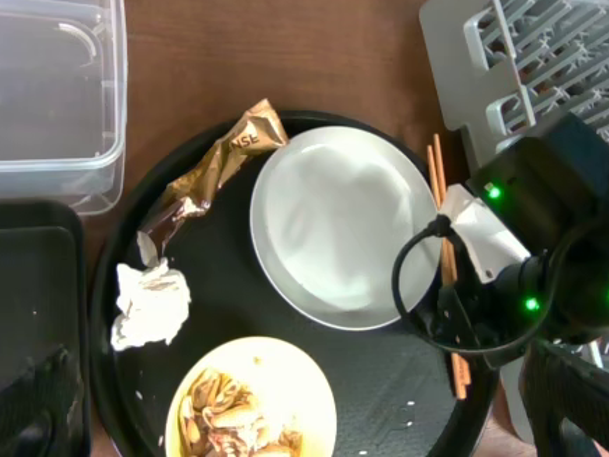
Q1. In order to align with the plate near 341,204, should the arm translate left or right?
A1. I'm going with right.

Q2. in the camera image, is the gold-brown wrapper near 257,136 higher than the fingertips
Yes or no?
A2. Yes.

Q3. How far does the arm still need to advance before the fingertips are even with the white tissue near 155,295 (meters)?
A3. 0.194 m more.

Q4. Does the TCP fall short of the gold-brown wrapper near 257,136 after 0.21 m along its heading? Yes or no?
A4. yes

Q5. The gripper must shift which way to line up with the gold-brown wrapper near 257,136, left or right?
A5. Pretty sure it's left.

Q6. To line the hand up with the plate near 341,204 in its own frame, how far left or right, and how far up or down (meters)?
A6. Go 0.036 m right and 0.116 m down.

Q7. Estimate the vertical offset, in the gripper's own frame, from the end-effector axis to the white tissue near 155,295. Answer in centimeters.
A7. It's 12.8 cm down in the gripper's frame.

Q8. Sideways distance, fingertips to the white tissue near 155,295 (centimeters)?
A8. Something like 10.6 cm left.

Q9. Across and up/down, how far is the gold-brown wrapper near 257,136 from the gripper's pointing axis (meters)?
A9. Go 0.039 m left and 0.045 m down.

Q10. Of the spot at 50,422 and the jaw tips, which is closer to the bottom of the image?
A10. The spot at 50,422 is nearer the bottom of the image than the jaw tips.

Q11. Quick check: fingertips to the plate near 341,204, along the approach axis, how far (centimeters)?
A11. Around 31.8 cm to go.

